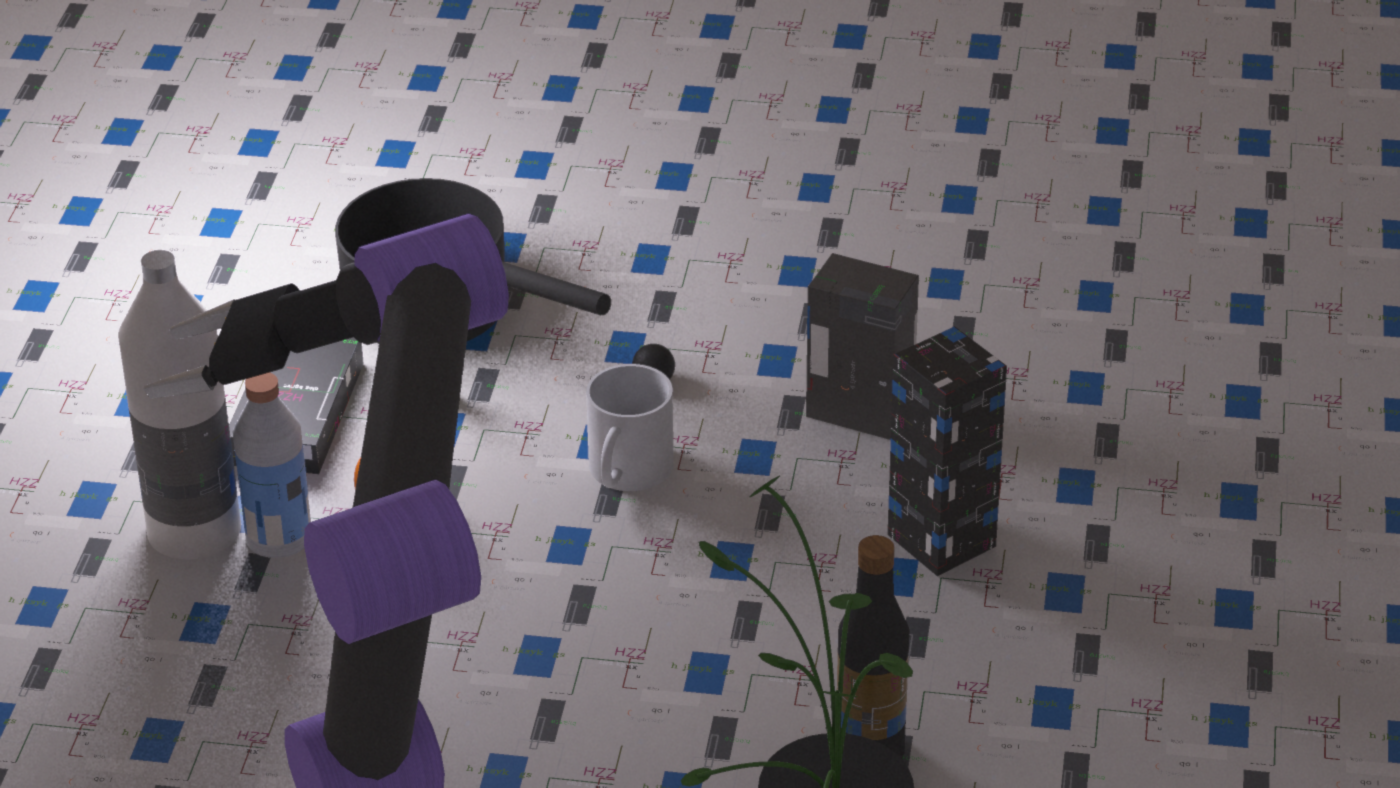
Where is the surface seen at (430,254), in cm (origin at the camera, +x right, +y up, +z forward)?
(-21.7, 11.2, 266.8)

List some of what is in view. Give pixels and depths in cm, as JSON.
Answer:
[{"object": "mug", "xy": [630, 427], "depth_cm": 309.8}, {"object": "box", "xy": [946, 450], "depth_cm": 295.5}]

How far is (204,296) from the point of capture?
3.398 metres

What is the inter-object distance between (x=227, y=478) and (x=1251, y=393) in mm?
1002

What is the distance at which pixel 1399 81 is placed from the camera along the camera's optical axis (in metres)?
3.696

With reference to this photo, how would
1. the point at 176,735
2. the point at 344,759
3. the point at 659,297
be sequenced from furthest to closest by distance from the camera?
1. the point at 659,297
2. the point at 176,735
3. the point at 344,759

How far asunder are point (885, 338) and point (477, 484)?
412 mm

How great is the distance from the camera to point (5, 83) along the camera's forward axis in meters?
3.719

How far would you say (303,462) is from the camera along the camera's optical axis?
3.039 meters

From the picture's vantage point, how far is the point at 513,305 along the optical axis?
338.1 centimetres

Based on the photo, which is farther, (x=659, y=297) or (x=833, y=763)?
(x=659, y=297)

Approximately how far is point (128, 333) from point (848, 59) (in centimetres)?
109.8

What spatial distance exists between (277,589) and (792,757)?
1.924 ft

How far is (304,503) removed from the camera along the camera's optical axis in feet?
10.038

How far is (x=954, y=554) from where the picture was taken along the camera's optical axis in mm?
3043

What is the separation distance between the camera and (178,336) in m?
2.836

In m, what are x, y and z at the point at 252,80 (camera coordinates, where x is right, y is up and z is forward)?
(-0.503, 0.352, 3.719)

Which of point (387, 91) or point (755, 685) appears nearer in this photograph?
point (755, 685)
